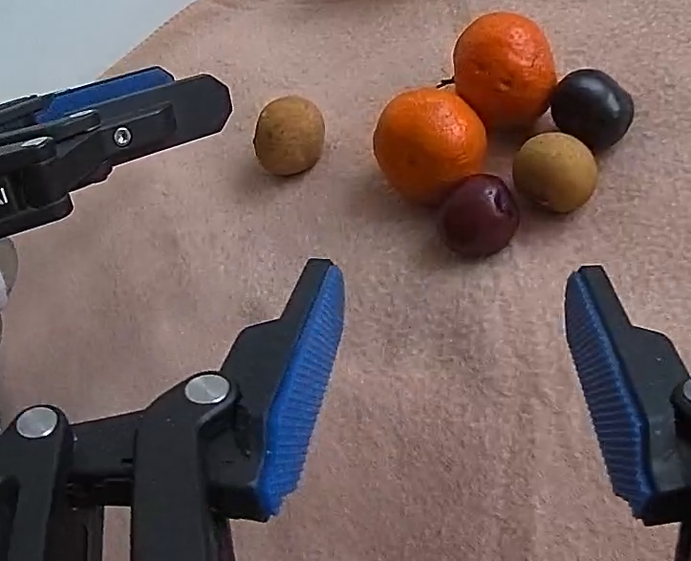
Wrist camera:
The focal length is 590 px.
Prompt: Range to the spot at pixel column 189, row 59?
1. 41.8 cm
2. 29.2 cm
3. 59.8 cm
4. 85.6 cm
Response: 2.

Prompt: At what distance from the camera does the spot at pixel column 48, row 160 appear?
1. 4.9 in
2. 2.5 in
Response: 1.

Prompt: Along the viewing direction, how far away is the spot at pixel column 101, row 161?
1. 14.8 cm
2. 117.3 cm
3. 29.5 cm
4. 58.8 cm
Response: 1.

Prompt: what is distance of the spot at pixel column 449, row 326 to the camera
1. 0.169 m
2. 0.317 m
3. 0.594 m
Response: 1.

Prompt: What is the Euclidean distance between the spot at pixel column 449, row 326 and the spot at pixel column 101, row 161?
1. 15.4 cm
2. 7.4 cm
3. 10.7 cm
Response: 3.

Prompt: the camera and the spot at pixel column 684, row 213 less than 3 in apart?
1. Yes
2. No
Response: 2.

